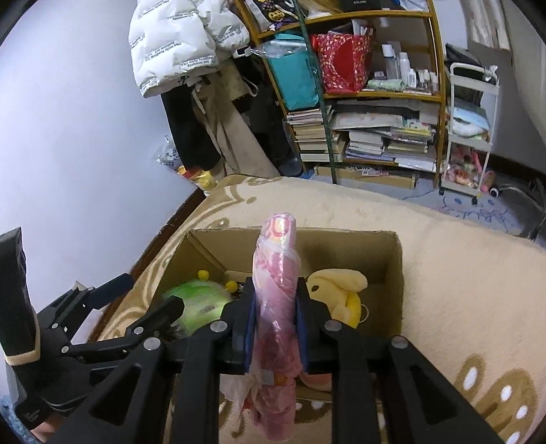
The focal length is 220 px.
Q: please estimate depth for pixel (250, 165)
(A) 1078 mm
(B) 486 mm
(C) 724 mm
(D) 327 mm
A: A
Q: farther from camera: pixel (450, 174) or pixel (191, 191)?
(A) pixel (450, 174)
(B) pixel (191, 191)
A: B
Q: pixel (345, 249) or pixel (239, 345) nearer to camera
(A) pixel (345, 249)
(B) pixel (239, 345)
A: B
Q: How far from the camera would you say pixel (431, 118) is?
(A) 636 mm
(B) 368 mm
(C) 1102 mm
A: A
